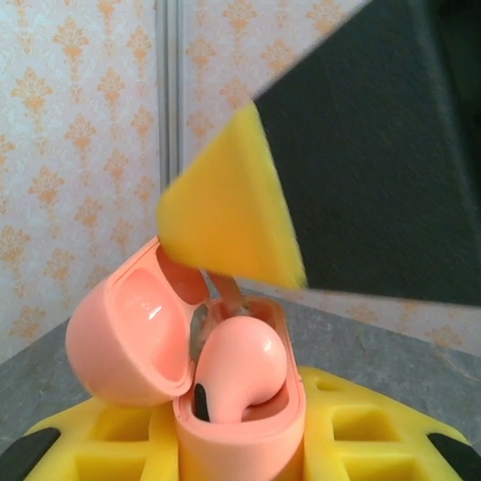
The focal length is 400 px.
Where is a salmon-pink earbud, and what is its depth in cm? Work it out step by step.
Position in the image: (236, 366)
Edges: (196, 384), (282, 352)
Apparent size = sqrt((282 - 196)^2 + (384 - 352)^2) = 92 px
Physical size: about 1.4 cm
Distance from the camera = focal length * physical size / apparent size = 400 * 1.4 / 92 = 6.1 cm
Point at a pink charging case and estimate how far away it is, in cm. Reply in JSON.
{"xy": [239, 441], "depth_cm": 5.4}
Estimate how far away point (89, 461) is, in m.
0.057
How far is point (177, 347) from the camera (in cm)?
6.6
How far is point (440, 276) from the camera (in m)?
0.061
